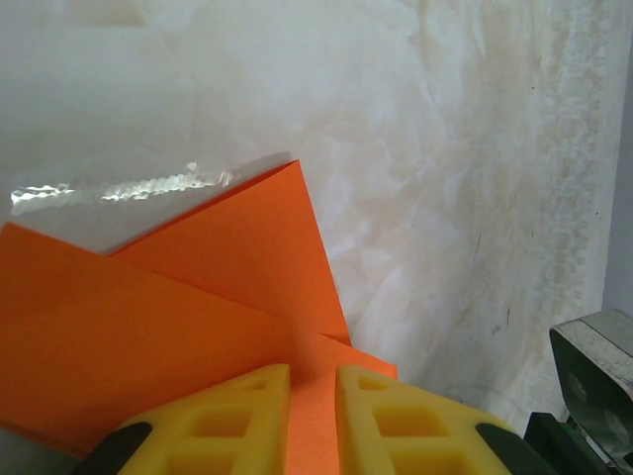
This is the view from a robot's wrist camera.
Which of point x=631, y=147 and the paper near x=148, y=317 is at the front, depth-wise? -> paper near x=148, y=317
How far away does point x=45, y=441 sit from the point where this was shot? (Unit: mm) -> 59
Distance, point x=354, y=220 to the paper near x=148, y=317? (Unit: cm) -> 6.4
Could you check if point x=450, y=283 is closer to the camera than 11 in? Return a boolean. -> true
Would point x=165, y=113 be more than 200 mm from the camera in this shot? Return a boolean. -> false
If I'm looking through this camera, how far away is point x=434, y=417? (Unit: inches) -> 2.7
